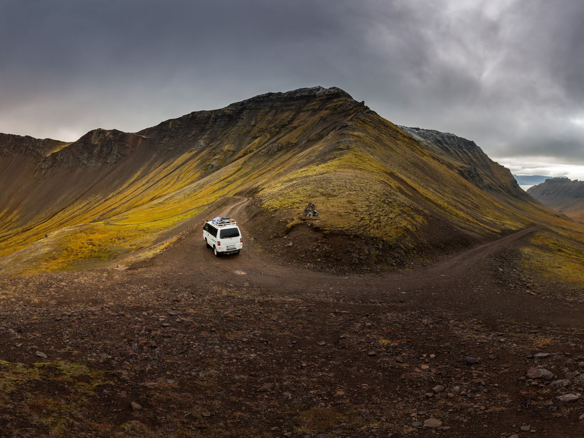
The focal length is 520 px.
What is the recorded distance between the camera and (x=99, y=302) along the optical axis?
63.9ft

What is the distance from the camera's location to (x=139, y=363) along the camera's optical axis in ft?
45.0

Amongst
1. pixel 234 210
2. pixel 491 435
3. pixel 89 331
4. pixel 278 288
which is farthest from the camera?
pixel 234 210

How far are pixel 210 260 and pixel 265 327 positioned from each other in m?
14.3

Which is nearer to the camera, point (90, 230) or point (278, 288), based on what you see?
point (278, 288)

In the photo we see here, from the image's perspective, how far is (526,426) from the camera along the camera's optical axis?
1109cm

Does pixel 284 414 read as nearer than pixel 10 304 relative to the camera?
Yes

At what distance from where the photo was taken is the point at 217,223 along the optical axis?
34467mm

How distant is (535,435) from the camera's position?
34.9ft

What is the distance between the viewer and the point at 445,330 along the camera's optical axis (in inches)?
749

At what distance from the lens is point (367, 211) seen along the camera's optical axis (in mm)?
41440

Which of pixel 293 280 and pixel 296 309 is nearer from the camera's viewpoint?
pixel 296 309

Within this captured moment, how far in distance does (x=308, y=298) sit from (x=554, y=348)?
10530mm

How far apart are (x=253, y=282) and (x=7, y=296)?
39.6 ft

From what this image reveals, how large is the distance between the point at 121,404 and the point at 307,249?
76.4 feet

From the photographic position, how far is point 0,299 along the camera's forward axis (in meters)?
17.5

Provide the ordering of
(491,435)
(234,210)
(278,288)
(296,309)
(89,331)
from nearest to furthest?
(491,435) → (89,331) → (296,309) → (278,288) → (234,210)

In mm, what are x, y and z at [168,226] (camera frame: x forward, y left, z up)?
(51460, 12862, -819)

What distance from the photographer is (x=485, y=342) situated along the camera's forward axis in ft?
56.4

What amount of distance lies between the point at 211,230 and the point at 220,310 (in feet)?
47.3

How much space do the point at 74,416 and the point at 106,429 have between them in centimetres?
76

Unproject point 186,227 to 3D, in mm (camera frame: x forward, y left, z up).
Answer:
(44688, 9545, -813)

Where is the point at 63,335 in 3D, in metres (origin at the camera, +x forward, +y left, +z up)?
(14.98, 6.97, -3.53)
